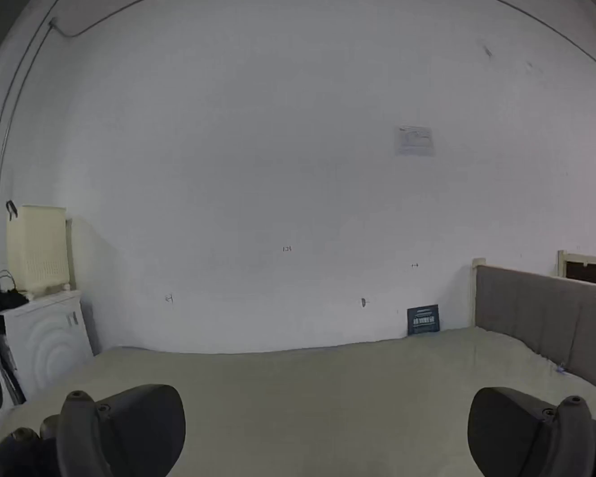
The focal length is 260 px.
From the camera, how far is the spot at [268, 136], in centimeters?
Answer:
118.2
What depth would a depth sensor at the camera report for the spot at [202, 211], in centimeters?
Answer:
118.5
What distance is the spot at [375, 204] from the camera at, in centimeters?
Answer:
115.7
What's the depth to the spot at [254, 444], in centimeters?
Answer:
48.5
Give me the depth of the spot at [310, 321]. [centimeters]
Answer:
115.3
